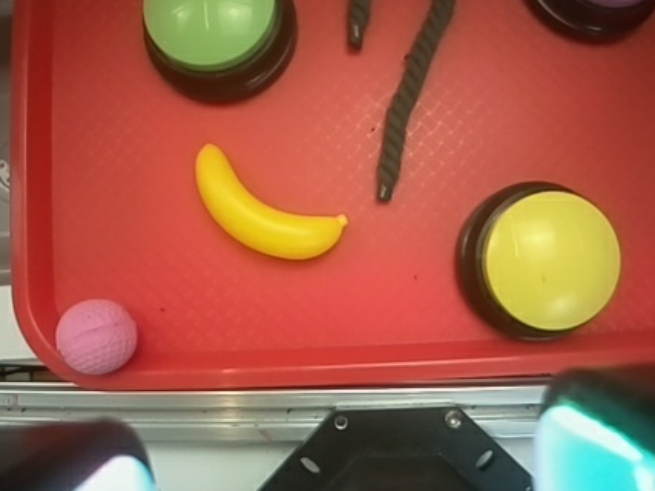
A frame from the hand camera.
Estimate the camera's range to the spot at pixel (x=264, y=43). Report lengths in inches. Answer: Maybe 11.2 inches.
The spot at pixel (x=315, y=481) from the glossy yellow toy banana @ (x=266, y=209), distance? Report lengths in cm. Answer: 15.5 centimeters
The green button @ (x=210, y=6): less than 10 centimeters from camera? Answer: No.
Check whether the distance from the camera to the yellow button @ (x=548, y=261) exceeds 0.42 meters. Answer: No.
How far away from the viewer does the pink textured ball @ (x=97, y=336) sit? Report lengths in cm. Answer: The pink textured ball @ (x=97, y=336) sits about 27.0 centimeters away.
